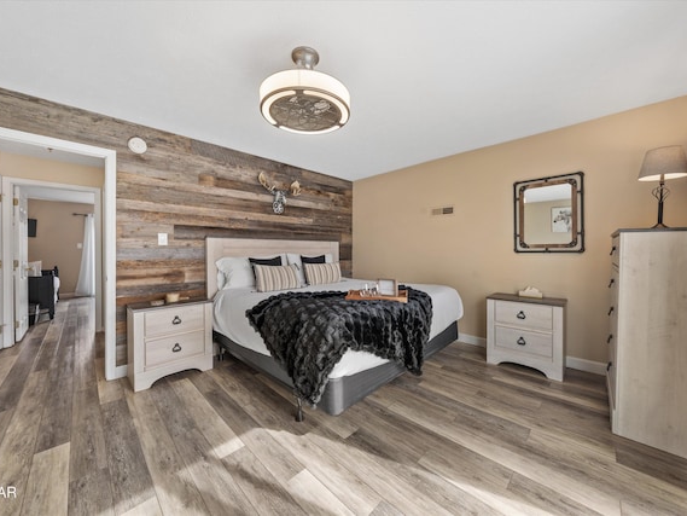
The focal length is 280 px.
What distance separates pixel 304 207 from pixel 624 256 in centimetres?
351

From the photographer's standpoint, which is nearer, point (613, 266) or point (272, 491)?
point (272, 491)

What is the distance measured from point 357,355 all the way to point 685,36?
2.73 metres

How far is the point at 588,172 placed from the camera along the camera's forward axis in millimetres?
2674

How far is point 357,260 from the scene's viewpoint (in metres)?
4.92

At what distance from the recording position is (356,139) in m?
3.14

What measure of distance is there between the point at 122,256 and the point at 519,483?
343cm

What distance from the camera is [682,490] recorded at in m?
1.35

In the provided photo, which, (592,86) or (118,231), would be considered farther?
(118,231)

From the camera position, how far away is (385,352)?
81.5 inches

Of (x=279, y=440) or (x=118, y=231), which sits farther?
(x=118, y=231)

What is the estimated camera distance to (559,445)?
5.50 feet

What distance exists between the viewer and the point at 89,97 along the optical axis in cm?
229

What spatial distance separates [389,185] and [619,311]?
3193mm

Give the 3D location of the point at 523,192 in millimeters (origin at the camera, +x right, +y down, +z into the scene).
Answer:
(1975, -717, 3063)

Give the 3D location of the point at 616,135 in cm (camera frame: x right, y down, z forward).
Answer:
(248, -111, 252)

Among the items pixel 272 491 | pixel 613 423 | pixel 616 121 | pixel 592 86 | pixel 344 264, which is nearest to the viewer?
pixel 272 491

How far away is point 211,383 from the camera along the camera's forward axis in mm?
2543

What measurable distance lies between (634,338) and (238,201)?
375 cm

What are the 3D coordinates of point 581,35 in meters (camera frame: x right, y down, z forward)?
(1.36, -1.27, 1.59)

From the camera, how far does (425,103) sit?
2.35 meters

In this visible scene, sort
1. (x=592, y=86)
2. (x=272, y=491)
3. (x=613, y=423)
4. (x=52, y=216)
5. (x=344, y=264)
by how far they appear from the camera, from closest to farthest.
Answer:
(x=272, y=491), (x=613, y=423), (x=592, y=86), (x=344, y=264), (x=52, y=216)

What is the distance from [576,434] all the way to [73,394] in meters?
3.69
